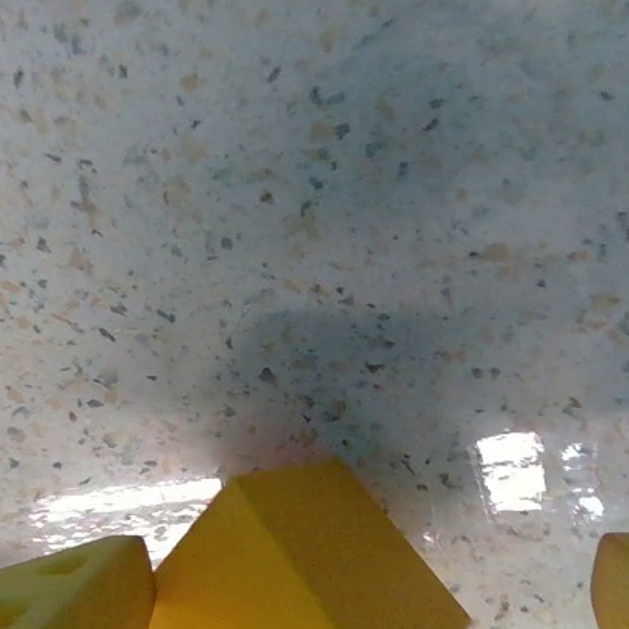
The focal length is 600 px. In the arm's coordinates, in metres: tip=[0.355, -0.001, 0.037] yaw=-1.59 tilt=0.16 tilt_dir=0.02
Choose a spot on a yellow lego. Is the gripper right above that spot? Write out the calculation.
Yellow lego: at (284, 565)
Going straight down, the gripper lands at: (371, 565)
Error right in the picture ≈ -0.013 m
Error up in the picture ≈ 0.005 m
Picture right, in the arm's axes = (cos(yaw), sin(yaw)) = (cos(-1.59), sin(-1.59)) = (-0.019, -1.000)
Picture up, in the arm's axes = (-sin(yaw), cos(yaw)) = (1.000, -0.019)
Move = error right × picture right + error up × picture up = -0.013 × (-0.019, -1.000) + 0.005 × (1.000, -0.019) = (0.005, 0.013) m
Goal = tip + move = (0.355, -0.001) + (0.005, 0.013) = (0.360, 0.012) m
Distance to move = √(0.005² + 0.013²) = 0.014 m
Lined up (within 0.02 m)? 0.014 < 0.02, so yes
